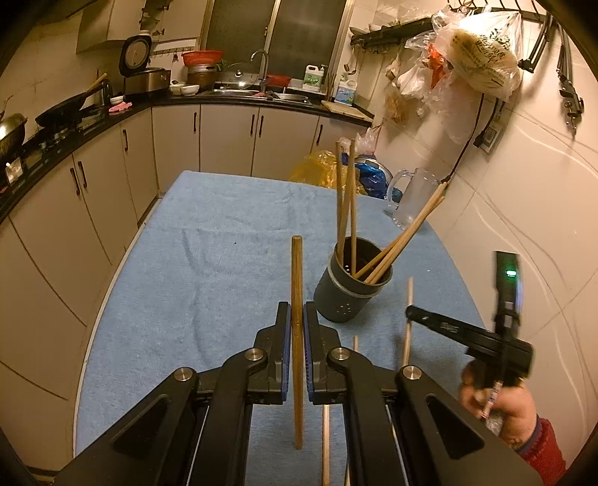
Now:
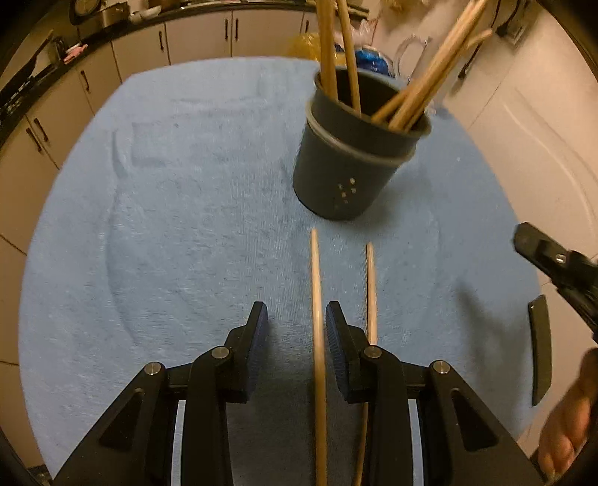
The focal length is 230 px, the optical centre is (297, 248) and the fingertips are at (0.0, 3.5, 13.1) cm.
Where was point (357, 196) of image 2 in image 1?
[349, 311]
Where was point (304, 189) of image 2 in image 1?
[320, 304]
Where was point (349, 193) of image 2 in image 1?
[346, 310]
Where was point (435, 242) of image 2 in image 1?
[399, 334]
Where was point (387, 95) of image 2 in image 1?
[373, 252]
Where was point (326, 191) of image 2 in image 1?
[333, 307]
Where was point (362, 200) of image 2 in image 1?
[352, 312]
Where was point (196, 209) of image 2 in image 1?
[258, 309]
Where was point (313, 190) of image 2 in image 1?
[325, 306]
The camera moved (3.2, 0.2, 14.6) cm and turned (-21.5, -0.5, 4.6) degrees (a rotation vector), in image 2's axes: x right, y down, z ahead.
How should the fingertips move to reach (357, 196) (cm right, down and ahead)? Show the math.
Match in image 1: (349, 311)
Lens distortion: too large to triangulate
Estimated depth: about 16.2 cm
Right of the camera: about 4.4 cm
Down from the camera: about -3.8 cm
From the fingertips = (right, down, depth) - fingertips = (4.4, -3.8, 16.2) - (0.0, 3.5, 13.1) = (4.4, -7.3, 3.1) cm
Between the fingers? no
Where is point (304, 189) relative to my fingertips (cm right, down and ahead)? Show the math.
Match in image 1: (320, 304)
Lens distortion: too large to triangulate
Estimated depth: about 18.0 cm
Right of the camera: about 0.6 cm
Down from the camera: about -4.8 cm
From the fingertips = (right, down, depth) - fingertips = (0.6, -4.8, 18.0) - (0.0, 3.5, 13.1) = (0.6, -8.3, 4.9) cm
Between the fingers? no
